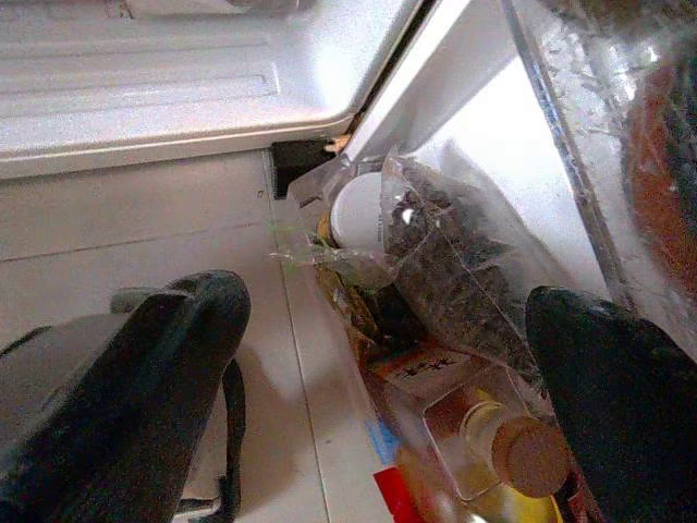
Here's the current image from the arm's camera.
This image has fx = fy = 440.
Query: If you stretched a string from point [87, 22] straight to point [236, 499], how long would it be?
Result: 52.8 centimetres
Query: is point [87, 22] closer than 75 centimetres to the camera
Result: yes
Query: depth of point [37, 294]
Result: 48.3 centimetres
